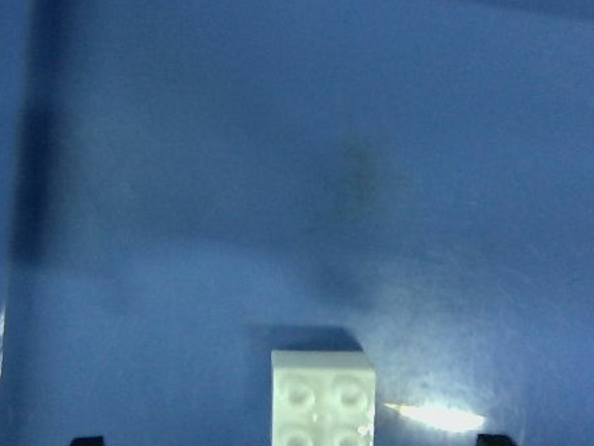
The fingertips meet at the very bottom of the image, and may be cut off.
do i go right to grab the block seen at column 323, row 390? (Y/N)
Y
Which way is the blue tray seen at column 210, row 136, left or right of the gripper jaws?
Left, no doubt.
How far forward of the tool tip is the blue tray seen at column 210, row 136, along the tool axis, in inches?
Still 3.3 in.
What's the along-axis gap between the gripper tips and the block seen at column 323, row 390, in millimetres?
Roughly 54 mm.
